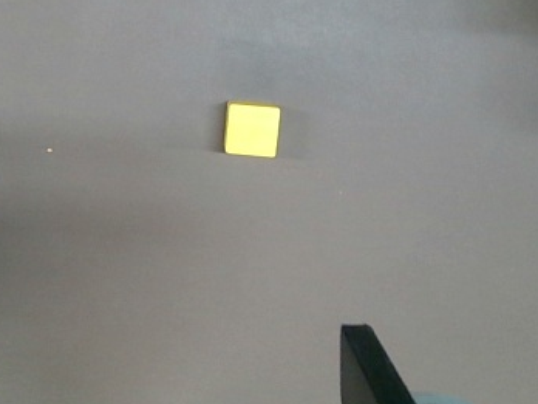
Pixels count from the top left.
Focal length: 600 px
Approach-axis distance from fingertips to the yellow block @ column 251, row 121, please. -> Moving straight along its axis, the tool tip reaches the level of the yellow block @ column 251, row 121 after 425 millimeters.
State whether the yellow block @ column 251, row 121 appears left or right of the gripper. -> Relative to the end effector, the yellow block @ column 251, row 121 falls on the right.
